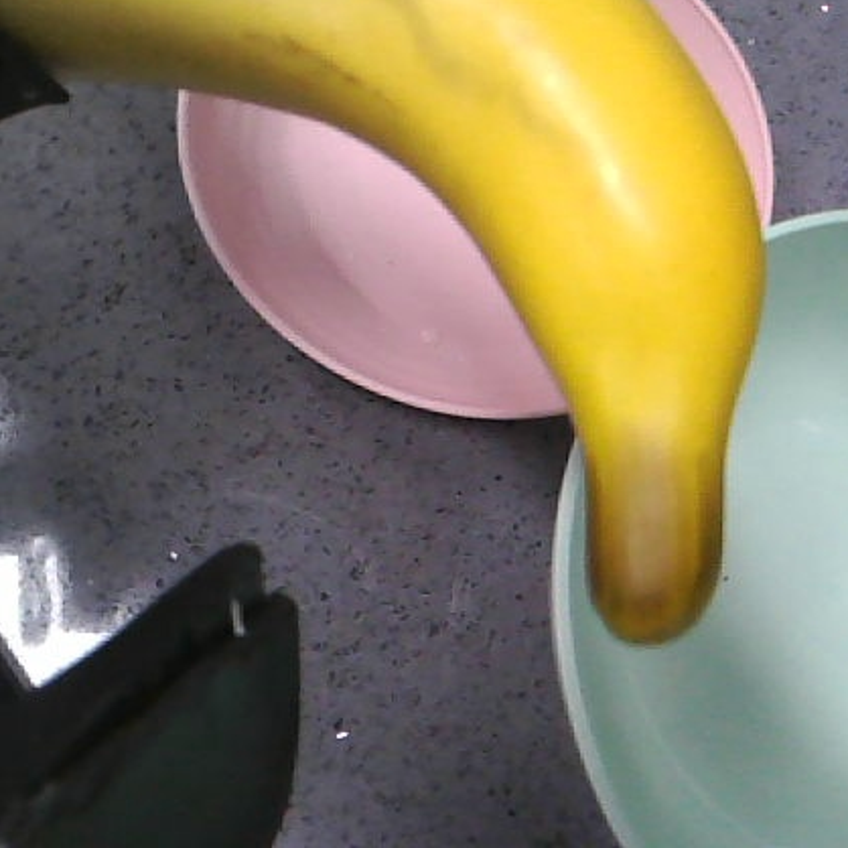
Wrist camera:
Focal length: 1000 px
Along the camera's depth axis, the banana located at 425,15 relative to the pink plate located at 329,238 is closer.
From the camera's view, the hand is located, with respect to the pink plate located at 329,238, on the right.
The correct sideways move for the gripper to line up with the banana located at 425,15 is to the left.
